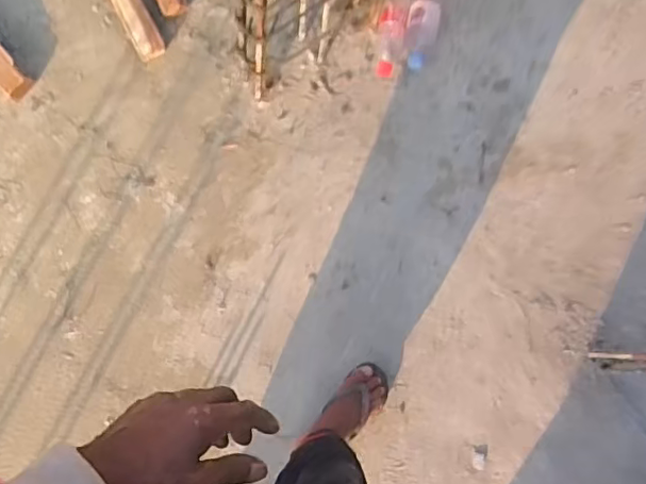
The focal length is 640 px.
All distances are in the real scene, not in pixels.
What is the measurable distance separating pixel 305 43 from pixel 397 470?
98.0 cm

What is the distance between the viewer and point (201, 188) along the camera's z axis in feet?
4.817

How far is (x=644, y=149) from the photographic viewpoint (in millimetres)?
1565

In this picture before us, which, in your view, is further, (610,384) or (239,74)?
(239,74)

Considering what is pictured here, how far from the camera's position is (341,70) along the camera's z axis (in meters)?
1.581

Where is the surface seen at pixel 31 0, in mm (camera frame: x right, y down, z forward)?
(-715, -573, 1590)

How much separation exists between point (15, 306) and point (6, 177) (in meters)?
0.309

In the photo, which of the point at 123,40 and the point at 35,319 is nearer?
the point at 35,319

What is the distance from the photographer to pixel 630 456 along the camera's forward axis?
1.342 meters

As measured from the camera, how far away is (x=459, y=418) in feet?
4.427

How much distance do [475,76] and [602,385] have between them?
754 mm

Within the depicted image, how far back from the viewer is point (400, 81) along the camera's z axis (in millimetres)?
1562

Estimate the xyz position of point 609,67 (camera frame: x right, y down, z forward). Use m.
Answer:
(0.647, -0.382, 1.659)

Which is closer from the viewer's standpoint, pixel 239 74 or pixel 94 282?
pixel 94 282

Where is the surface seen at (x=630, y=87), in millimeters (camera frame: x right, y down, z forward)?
(691, -332, 1643)

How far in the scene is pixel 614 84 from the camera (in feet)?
5.371

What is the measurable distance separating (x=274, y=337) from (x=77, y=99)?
73.0 cm

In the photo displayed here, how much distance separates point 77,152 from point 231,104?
374 mm

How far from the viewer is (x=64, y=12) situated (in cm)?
158.5

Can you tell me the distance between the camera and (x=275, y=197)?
1.470 metres

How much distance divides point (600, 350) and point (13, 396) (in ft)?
4.120
